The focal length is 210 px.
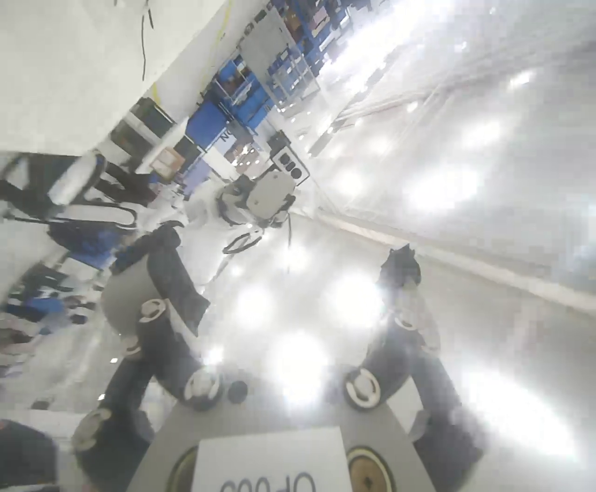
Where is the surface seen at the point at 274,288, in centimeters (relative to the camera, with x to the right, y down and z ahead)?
(-37.0, 129.0, 604.9)

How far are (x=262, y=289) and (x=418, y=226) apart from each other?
14.570 ft

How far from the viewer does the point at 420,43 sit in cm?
540.6

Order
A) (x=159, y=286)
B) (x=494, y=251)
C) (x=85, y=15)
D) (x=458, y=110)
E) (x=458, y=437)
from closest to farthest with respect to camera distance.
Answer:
1. (x=458, y=437)
2. (x=159, y=286)
3. (x=85, y=15)
4. (x=494, y=251)
5. (x=458, y=110)

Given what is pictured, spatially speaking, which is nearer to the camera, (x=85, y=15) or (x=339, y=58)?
(x=85, y=15)

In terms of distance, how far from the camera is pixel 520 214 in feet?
12.728

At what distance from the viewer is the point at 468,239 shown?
4.333 metres

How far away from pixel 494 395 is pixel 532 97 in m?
5.839

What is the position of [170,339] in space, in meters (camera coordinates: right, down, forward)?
(-0.040, 0.033, 0.071)

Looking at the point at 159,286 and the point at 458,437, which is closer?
the point at 458,437

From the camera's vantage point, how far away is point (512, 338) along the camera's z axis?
3121 millimetres

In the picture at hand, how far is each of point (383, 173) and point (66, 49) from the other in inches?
274.44

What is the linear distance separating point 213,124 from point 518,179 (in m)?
6.813

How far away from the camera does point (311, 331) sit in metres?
5.488

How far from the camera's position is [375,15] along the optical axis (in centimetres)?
335.9

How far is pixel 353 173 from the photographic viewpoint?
22.070 feet

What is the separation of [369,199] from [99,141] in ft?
21.412

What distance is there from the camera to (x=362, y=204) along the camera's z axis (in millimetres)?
6269

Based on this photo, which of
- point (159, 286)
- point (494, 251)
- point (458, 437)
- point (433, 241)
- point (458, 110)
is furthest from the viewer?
point (458, 110)

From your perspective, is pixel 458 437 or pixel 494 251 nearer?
pixel 458 437

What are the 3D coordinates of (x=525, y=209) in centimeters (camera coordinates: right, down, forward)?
(443.7, -64.1, 384.7)

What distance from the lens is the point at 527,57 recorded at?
4500 millimetres

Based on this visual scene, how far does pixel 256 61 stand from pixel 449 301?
20.524 ft
